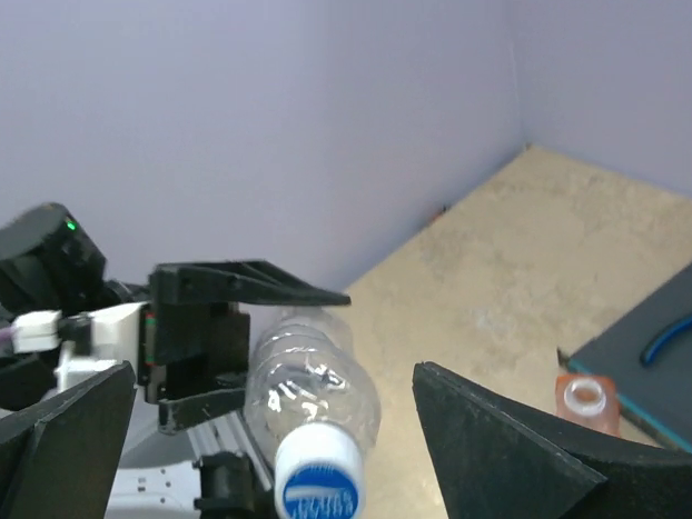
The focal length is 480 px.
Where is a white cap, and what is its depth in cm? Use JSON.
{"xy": [319, 466], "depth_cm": 15.8}
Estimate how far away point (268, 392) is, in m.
0.211
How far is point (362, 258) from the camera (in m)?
0.893
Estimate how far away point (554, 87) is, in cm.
79.0
